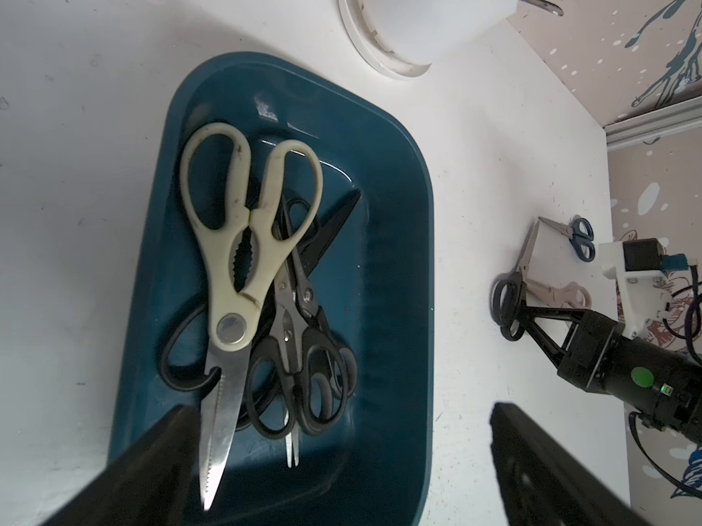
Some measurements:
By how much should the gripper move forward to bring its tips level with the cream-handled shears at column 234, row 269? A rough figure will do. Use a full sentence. The approach-axis offset between the TCP and the cream-handled shears at column 234, row 269 is 10 cm.
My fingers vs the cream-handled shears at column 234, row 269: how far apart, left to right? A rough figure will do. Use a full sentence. Measured left/right from the fingertips, the cream-handled shears at column 234, row 269 sits 7 cm left.
